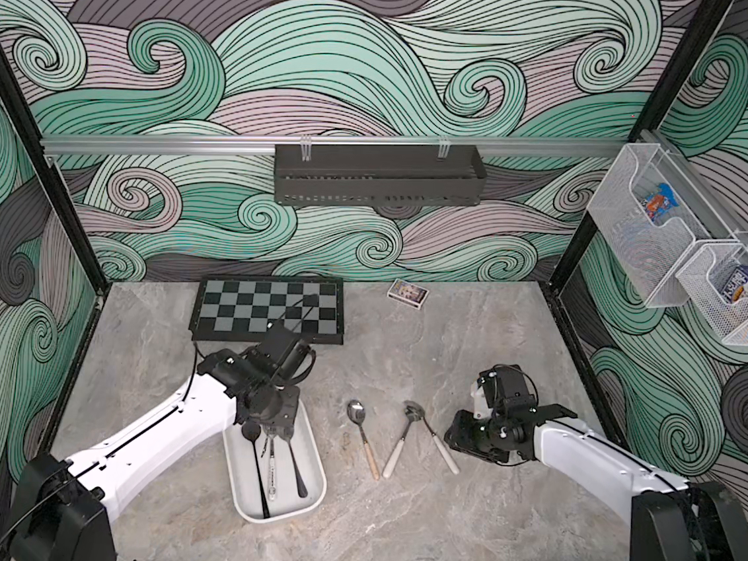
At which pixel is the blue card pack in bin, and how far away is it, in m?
(741, 281), 0.686 m
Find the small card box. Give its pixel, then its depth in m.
(413, 295), 1.199 m
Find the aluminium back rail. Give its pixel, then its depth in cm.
(336, 141), 95.9 cm
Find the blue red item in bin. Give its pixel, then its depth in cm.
(658, 205), 84.8 cm
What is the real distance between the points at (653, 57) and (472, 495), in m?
0.852
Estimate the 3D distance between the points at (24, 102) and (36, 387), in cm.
56.1
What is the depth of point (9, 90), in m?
0.876
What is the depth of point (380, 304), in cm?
120.9
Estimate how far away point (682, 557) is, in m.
0.427
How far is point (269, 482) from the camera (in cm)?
89.4
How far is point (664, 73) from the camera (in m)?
0.871
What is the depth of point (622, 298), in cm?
103.4
